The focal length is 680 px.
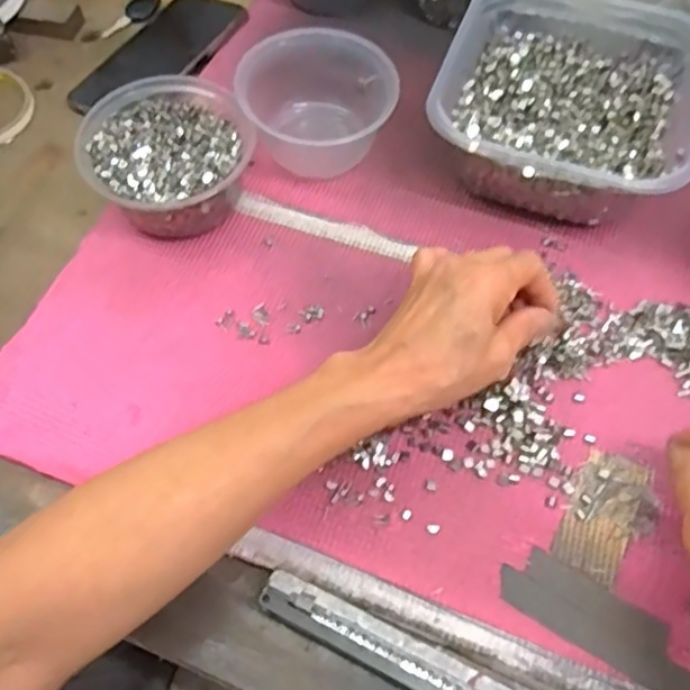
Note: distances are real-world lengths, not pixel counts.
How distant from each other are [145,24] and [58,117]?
0.131 meters

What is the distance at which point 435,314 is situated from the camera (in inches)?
14.32

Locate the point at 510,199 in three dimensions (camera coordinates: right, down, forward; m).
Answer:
(0.116, -0.102, 0.478)

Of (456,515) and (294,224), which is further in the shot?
(294,224)

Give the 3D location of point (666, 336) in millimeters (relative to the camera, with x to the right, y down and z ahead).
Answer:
(207, -5, 440)

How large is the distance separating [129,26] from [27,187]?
0.194 meters

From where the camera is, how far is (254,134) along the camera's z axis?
0.457 m

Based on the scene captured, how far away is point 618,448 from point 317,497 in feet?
0.601

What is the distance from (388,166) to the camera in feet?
1.707

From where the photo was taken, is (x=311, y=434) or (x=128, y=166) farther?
(x=128, y=166)

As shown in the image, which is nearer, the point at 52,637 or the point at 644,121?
the point at 52,637

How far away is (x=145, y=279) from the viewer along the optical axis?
46.8cm

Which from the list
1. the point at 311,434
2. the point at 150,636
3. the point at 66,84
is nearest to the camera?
the point at 311,434

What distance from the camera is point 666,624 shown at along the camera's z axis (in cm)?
36.1

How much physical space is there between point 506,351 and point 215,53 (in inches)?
15.01

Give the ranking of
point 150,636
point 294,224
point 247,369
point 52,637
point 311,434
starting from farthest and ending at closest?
point 294,224 → point 247,369 → point 150,636 → point 311,434 → point 52,637

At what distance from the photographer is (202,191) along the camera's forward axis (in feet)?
1.434

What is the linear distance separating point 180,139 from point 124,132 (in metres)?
0.039

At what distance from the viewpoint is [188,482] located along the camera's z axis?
311 millimetres

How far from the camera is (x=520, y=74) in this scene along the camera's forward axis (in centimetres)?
51.6

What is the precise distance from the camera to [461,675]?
13.21 inches

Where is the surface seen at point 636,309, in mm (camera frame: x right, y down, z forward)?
(194, -24, 455)

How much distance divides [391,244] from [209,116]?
0.161m
